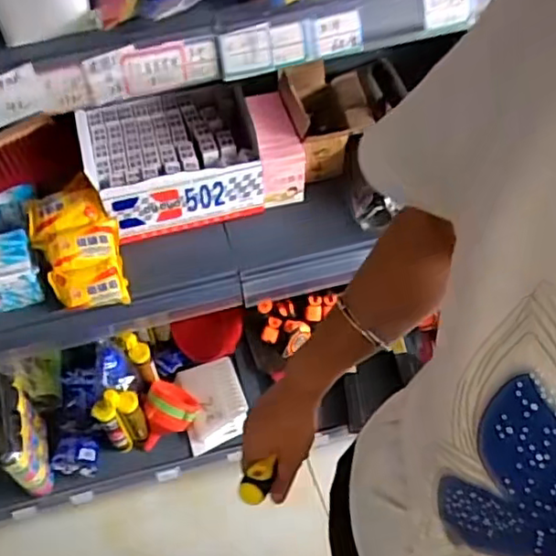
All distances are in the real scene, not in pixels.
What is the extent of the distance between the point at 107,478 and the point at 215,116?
2.673 ft

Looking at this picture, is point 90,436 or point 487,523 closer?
point 487,523

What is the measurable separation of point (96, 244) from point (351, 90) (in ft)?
1.761

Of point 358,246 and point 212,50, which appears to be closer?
point 212,50

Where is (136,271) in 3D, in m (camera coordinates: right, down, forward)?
(-0.220, -0.009, 0.964)

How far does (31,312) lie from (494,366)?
0.783 metres

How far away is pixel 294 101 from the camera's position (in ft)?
3.585

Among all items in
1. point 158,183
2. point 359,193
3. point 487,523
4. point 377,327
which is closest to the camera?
point 487,523

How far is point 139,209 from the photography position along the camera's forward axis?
954 mm

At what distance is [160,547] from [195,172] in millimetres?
884

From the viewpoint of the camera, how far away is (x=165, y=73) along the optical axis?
638mm

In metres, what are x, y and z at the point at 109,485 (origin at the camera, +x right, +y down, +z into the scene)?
(-0.380, 0.465, 1.344)

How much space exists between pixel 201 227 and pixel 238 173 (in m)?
0.116

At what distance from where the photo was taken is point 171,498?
4.516ft

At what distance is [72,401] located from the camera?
1.386 meters

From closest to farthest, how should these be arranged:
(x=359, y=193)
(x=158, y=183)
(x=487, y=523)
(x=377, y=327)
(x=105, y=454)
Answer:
(x=487, y=523)
(x=377, y=327)
(x=158, y=183)
(x=359, y=193)
(x=105, y=454)

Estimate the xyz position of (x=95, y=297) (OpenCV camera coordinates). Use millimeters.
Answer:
(-272, 30, 916)

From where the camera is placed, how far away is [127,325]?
95.3cm

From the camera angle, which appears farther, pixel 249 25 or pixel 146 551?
pixel 146 551

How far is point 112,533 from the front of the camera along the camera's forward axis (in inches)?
53.29

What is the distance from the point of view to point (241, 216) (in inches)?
40.57

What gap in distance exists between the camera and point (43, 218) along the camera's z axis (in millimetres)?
933

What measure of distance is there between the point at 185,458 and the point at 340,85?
828 mm
